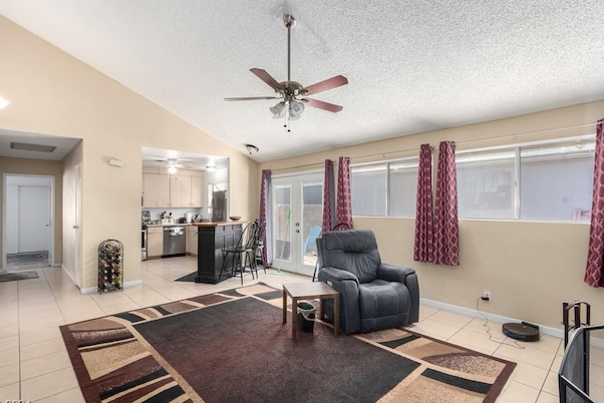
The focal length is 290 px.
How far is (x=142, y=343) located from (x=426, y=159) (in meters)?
4.13

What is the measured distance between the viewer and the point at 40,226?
862 centimetres

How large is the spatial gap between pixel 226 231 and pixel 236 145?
187 cm

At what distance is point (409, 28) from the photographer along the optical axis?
102 inches

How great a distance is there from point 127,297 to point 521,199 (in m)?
5.59

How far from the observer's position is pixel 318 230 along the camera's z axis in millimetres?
5810

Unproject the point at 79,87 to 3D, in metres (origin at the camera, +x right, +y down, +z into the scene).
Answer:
(-3.43, -1.75, 4.43)

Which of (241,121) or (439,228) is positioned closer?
(439,228)

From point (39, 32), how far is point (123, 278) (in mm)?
3809

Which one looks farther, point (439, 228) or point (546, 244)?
point (439, 228)

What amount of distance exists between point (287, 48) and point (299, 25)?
0.37m

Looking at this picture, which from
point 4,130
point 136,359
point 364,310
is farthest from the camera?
point 4,130

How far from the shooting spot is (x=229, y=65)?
12.0ft

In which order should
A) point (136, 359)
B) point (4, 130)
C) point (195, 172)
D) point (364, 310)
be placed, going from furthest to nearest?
point (195, 172) > point (4, 130) > point (364, 310) > point (136, 359)

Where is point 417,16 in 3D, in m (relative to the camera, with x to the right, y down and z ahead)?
(0.97, -1.55, 2.47)

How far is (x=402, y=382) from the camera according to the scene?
2.35 metres

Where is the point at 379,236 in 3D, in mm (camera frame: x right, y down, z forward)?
(1271, 569, 4803)

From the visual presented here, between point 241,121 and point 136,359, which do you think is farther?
point 241,121

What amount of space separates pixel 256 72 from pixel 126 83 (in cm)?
365

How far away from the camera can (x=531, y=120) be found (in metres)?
3.47

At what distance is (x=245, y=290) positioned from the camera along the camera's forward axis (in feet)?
16.0

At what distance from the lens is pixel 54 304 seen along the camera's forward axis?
404 centimetres

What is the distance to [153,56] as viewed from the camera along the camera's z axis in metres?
3.85
